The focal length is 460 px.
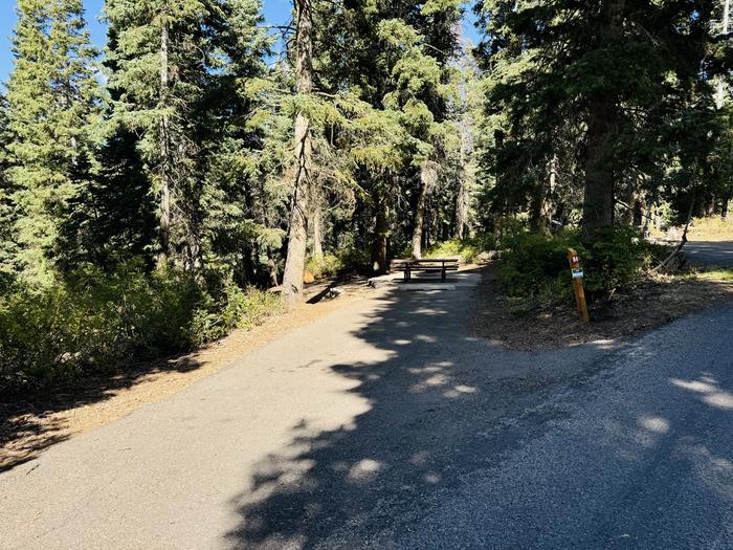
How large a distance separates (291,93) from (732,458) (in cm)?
1213

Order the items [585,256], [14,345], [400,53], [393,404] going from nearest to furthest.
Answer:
[393,404], [14,345], [585,256], [400,53]

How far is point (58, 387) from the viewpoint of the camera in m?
6.96

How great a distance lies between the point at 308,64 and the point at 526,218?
16.4 m

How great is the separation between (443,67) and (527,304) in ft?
50.4

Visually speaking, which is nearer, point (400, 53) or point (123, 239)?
point (400, 53)

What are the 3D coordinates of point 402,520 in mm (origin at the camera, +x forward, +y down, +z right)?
(3072, 1652, 244)

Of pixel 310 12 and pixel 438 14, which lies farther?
pixel 438 14

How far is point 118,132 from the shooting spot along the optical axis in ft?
63.7

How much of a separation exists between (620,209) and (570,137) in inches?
500

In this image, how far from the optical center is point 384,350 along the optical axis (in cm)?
785

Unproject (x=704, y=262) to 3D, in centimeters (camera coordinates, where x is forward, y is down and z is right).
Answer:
(1084, -30, 803)

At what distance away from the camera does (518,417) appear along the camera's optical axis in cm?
444

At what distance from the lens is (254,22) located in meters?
24.0

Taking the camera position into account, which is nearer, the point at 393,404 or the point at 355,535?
the point at 355,535

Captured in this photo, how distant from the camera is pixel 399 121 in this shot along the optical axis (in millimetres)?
18953

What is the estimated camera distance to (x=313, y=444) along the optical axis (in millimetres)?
4410

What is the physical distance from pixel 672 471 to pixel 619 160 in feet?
21.3

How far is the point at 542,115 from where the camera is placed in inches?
422

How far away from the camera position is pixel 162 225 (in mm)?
17734

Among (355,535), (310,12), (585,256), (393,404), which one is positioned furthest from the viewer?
(310,12)

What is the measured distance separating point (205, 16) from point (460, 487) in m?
19.8

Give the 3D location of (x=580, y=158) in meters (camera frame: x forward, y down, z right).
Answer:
(12.70, -3.24, 5.97)
